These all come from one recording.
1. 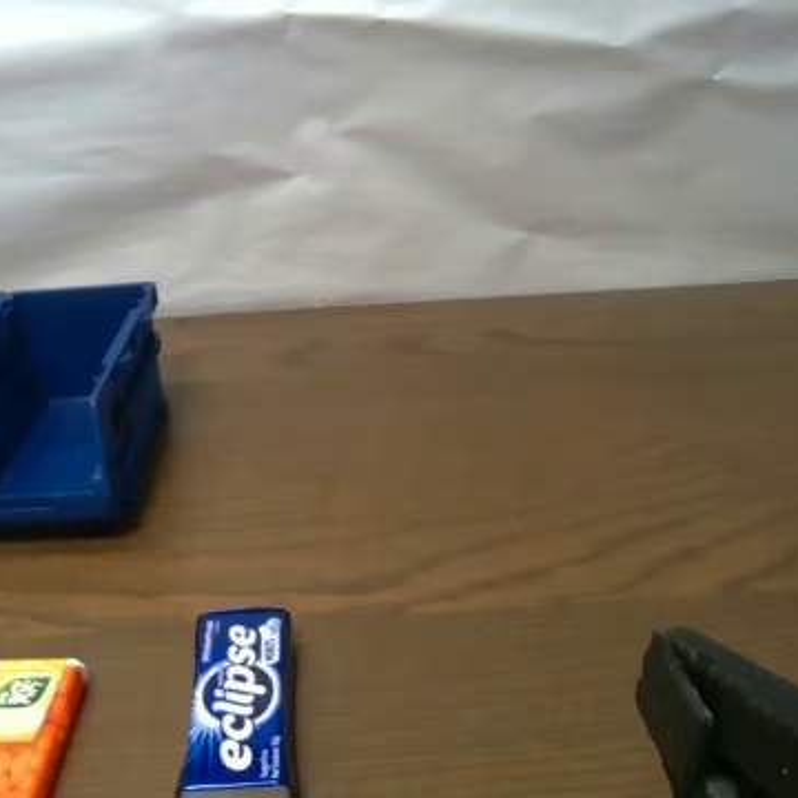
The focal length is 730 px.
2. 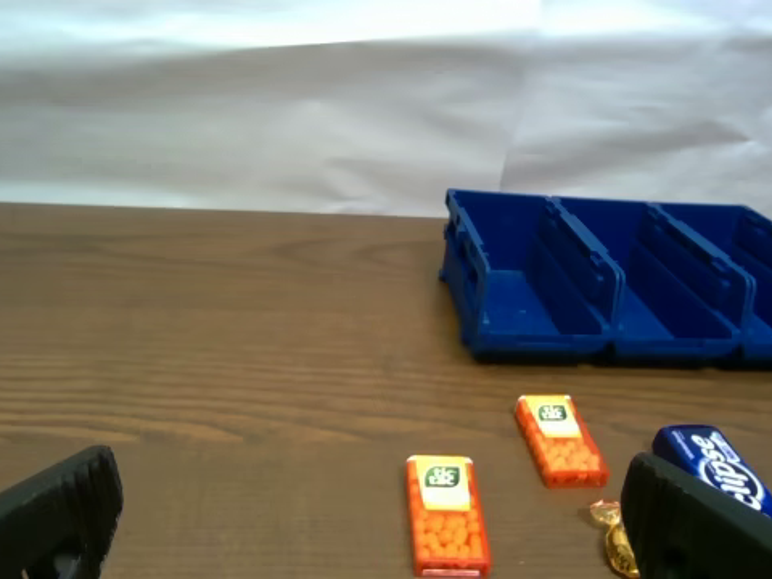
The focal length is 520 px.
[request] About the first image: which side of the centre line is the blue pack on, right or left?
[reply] left
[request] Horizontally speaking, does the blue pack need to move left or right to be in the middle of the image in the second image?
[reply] left
